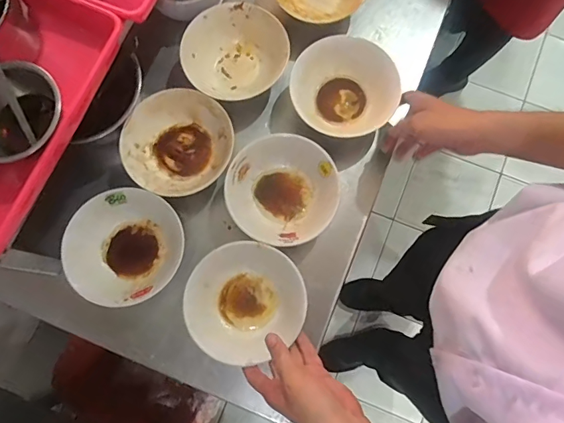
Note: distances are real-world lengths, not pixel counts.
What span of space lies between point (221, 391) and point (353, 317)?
36.78 inches

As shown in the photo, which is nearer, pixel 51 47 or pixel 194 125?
pixel 51 47

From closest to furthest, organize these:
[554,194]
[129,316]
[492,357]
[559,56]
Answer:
1. [492,357]
2. [554,194]
3. [129,316]
4. [559,56]

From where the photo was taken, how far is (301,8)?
703 millimetres

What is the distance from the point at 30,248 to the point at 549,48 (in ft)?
6.245

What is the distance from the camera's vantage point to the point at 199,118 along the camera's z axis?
65.3cm

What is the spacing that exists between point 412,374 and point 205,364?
505 mm

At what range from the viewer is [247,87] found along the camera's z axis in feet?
2.201

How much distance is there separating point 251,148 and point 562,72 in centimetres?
164.2

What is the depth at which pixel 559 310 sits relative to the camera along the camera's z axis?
1.046 feet

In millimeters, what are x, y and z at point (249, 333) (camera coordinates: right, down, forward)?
(-44, 167, 590)

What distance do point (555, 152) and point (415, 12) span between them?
1.206ft

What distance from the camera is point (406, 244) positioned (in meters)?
1.494

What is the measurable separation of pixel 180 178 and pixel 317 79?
0.868 ft

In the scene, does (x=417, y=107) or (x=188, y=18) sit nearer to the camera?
(x=417, y=107)

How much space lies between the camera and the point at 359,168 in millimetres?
655

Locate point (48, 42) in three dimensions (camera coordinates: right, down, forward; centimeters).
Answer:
(-29.4, -21.3, 54.7)

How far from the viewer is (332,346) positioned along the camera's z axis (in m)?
1.373

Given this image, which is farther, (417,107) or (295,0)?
(295,0)

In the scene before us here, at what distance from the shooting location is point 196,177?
0.634 meters

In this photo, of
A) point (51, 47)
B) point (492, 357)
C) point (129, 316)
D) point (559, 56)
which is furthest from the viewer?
point (559, 56)

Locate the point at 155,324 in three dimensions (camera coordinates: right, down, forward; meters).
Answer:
(-0.177, 0.159, 0.608)

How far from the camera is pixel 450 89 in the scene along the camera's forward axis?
1656mm
